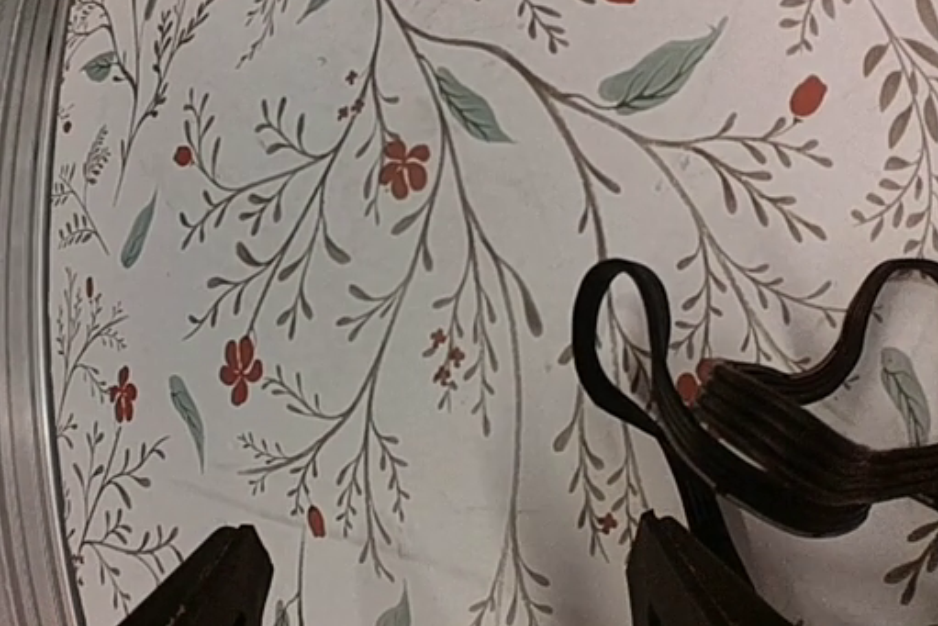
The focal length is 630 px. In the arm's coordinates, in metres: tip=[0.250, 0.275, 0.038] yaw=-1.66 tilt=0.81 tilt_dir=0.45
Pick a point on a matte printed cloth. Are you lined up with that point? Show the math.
Matte printed cloth: pixel (415, 57)
Where the gripper would land if lowered vertically: (520, 516)
Offset right in the image ≈ -0.023 m
Offset up in the image ≈ 0.110 m
Image right, in the arm's axes = (cos(yaw), sin(yaw)) = (cos(-1.66), sin(-1.66)) = (-0.089, -0.996)
Image up, in the arm's axes = (-sin(yaw), cos(yaw)) = (0.996, -0.089)
Move = offset right × image right + offset up × image up = -0.023 × (-0.089, -0.996) + 0.110 × (0.996, -0.089) = (0.112, 0.013) m
New position = tip + move = (0.250, 0.275) + (0.112, 0.013) = (0.362, 0.288) m
Length of the move = √(0.112² + 0.013²) = 0.113 m
Lined up (within 0.02 m)? 0.113 ≥ 0.02, so no
